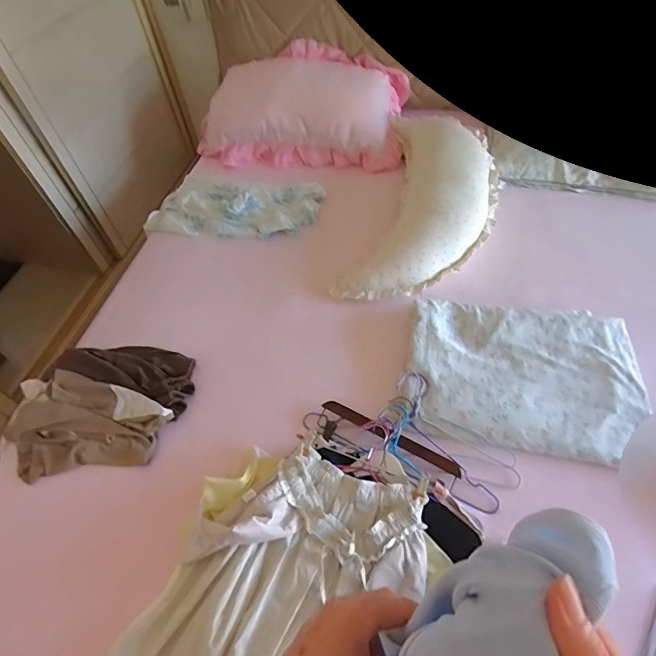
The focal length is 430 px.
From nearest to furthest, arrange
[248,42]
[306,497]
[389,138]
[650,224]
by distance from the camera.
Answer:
[306,497], [650,224], [389,138], [248,42]

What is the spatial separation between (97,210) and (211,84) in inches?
30.27

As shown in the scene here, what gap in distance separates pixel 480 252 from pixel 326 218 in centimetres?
46.7

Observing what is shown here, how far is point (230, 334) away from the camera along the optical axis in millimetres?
1120

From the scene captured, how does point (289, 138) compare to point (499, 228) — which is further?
point (289, 138)

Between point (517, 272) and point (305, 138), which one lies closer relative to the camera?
point (517, 272)

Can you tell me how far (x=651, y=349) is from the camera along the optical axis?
3.758ft

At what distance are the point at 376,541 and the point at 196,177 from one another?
131.4 centimetres

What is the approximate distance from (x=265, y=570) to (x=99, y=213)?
162.5 centimetres

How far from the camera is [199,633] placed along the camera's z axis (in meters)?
0.68

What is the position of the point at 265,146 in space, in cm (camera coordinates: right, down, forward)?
(-22.1, -63.7, 151.7)

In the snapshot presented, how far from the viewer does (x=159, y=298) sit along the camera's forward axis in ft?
3.97

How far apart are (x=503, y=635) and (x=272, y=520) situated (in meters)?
0.61

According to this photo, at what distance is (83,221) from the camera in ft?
5.46

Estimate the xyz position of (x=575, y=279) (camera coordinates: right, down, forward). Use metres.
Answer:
(0.710, -0.138, 1.237)

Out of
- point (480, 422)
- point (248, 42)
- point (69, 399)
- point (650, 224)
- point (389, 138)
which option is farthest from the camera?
point (248, 42)

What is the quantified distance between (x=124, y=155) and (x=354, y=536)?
5.953 ft

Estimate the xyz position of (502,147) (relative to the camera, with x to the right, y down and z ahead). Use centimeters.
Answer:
(56.4, -58.1, 139.2)

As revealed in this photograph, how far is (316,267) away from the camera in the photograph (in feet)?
4.00

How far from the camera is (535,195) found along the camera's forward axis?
136.4 cm

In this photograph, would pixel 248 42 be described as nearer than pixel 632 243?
No

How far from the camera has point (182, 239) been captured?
134.2 centimetres

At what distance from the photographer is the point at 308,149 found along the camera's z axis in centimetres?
147.8
